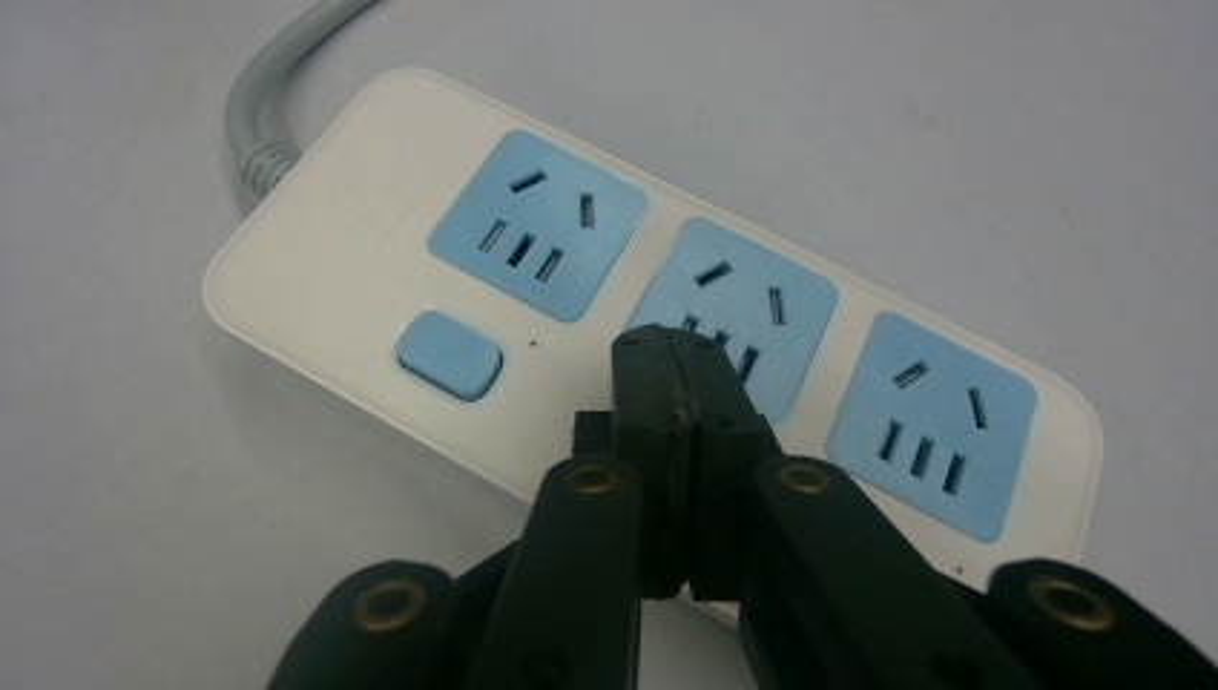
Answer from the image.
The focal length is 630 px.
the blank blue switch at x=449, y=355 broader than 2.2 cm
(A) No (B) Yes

(A) No

